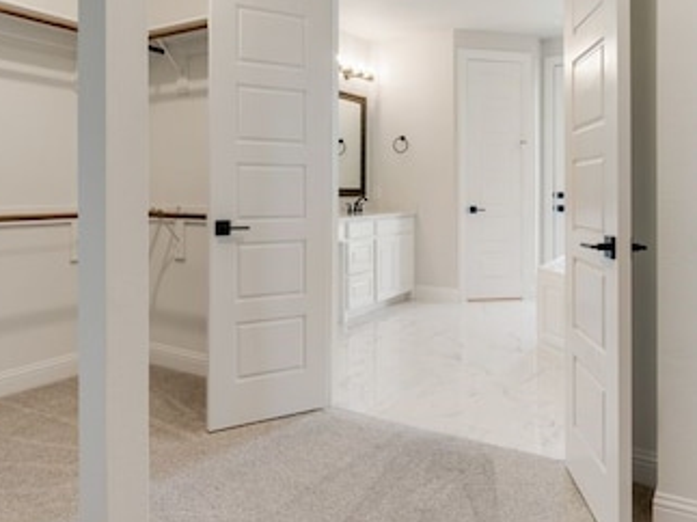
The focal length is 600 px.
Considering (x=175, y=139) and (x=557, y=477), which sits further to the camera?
(x=175, y=139)

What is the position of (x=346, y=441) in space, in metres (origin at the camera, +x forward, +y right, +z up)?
(2.64, -0.01, -0.75)

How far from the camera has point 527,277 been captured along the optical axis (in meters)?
6.19

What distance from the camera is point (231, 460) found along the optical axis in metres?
2.45

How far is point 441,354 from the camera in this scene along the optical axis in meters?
4.09

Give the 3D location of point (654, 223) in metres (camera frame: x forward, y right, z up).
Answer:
(2.13, 1.09, 0.14)

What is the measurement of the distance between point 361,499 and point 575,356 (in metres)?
0.91

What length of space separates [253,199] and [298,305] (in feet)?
1.83

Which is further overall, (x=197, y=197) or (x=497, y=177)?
(x=497, y=177)

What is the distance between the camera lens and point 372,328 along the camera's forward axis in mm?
4901

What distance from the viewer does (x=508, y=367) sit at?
12.4 ft

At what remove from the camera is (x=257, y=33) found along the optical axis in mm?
2655

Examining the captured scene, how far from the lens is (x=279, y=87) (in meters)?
2.75

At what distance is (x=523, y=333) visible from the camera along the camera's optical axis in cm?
470

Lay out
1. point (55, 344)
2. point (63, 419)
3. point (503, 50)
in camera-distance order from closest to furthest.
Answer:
point (63, 419) → point (55, 344) → point (503, 50)

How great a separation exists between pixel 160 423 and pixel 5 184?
149cm

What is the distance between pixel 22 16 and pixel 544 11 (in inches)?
166

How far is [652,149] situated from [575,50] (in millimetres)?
454

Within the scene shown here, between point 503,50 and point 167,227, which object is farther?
point 503,50

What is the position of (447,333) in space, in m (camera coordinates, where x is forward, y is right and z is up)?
(4.71, 0.76, -0.53)

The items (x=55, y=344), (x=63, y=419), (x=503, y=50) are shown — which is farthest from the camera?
(x=503, y=50)

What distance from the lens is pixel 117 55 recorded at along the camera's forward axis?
1.47 m

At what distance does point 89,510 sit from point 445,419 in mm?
1714
